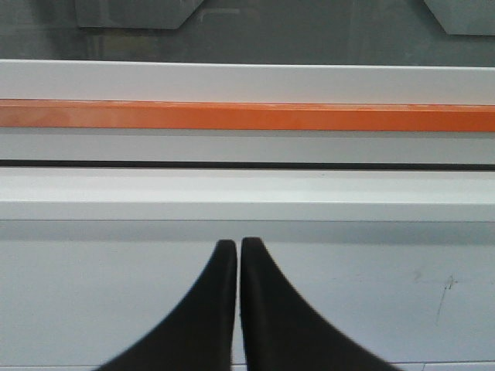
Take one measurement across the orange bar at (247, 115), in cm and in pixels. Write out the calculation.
True size ~ 2.5 cm
Opposite edges: (247, 102), (247, 129)
Size in pixels = 129 - 102 = 27 px
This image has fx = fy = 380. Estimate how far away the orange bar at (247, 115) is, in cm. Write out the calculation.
Distance = focal length * true size / size in pixels = 380 * 2.5 / 27 = 35.2 cm
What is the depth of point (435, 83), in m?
0.377
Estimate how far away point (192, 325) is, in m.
0.072
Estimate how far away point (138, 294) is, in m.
0.381
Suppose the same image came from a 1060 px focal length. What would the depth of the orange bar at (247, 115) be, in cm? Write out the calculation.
Distance = focal length * true size / size in pixels = 1060 * 2.5 / 27 = 98.1 cm
